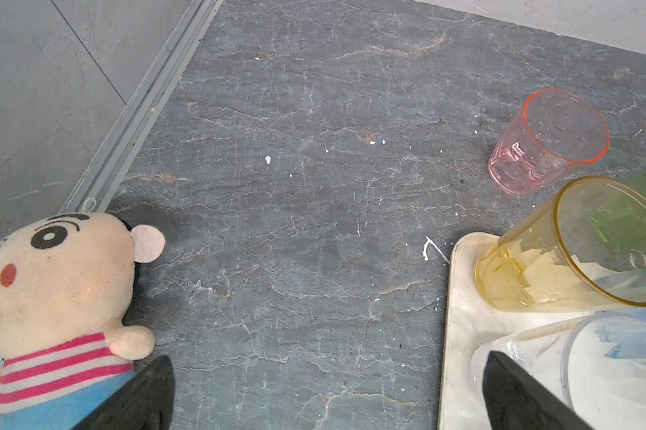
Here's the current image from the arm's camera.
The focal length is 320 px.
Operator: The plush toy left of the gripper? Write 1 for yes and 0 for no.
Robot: 1
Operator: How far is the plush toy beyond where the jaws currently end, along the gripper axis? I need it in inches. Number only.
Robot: 4.1
